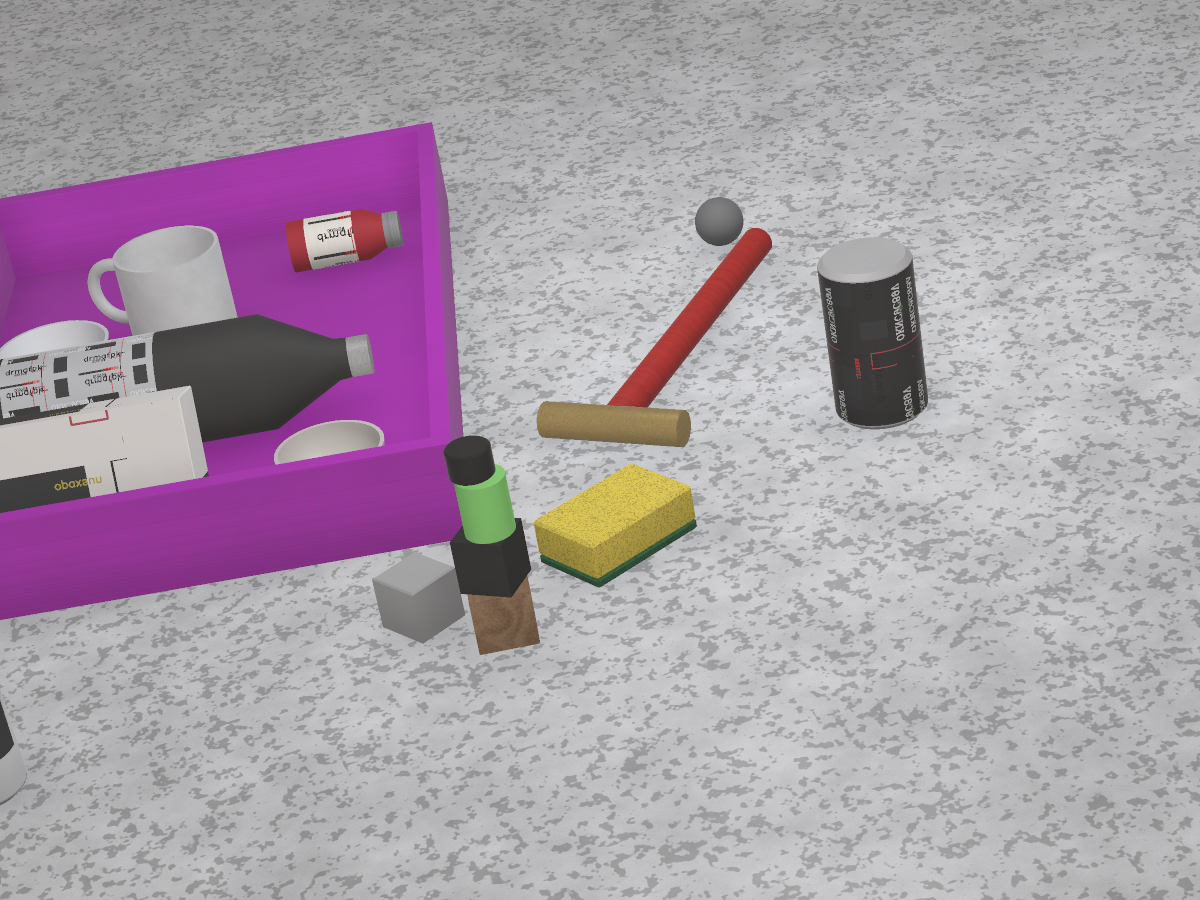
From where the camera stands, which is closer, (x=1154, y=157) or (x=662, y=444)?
(x=662, y=444)

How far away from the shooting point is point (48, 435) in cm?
185.5

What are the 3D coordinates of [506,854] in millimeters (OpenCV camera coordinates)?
(-53, 230, 1527)

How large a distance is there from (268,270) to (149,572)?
0.513 m

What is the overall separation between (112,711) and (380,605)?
185 mm

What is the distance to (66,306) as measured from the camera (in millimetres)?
2296

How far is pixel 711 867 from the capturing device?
1487 millimetres

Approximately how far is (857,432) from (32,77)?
4.243 ft

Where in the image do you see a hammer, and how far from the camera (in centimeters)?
(658,366), 197.9 centimeters

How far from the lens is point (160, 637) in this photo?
5.895ft

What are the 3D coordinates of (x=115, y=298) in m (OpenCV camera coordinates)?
(-0.414, -0.130, 2.295)

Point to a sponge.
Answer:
[615, 524]

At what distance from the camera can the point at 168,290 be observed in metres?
2.132

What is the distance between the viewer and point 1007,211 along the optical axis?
217.3 cm

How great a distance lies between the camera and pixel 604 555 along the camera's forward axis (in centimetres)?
175.7

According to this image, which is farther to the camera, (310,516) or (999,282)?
(999,282)

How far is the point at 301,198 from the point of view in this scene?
7.712 ft

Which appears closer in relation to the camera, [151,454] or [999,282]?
[151,454]

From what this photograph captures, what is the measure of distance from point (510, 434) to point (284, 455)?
166 millimetres
